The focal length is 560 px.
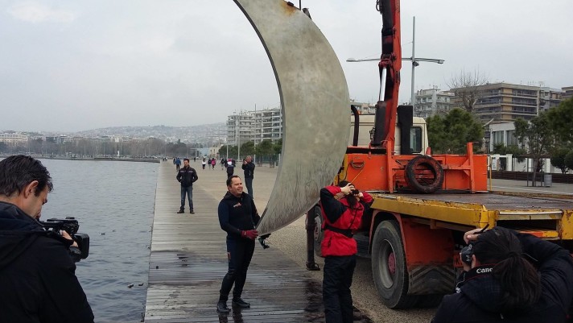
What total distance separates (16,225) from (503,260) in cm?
198

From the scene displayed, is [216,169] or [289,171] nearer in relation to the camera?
[289,171]

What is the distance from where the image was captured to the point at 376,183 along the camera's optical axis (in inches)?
324

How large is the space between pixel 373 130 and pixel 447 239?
3453 mm

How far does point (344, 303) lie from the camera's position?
5.66m

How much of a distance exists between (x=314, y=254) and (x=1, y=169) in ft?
27.2

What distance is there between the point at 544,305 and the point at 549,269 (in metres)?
0.21

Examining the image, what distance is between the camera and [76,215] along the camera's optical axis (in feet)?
72.8

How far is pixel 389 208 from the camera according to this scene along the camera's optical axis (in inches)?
273

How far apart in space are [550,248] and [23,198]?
2407 mm

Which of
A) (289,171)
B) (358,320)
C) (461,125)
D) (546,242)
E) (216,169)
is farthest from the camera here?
(216,169)

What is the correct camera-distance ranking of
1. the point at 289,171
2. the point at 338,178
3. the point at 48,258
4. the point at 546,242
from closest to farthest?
1. the point at 48,258
2. the point at 546,242
3. the point at 289,171
4. the point at 338,178

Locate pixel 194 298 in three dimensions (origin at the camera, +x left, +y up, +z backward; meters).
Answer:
(1.23, -1.82, -7.40)

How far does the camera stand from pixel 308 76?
5508 millimetres

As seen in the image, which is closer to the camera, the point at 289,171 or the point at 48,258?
the point at 48,258

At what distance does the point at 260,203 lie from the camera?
21.1 meters

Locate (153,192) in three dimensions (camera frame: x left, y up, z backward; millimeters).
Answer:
(8547, -2013, -35694)

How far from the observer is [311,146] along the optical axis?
18.2 ft

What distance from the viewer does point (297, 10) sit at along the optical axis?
5.52 meters

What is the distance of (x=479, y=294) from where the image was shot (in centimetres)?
236

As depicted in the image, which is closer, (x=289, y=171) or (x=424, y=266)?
(x=289, y=171)

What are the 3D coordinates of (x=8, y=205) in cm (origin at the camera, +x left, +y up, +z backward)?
(112, -18, -223)

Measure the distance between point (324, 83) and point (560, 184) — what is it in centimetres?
3377
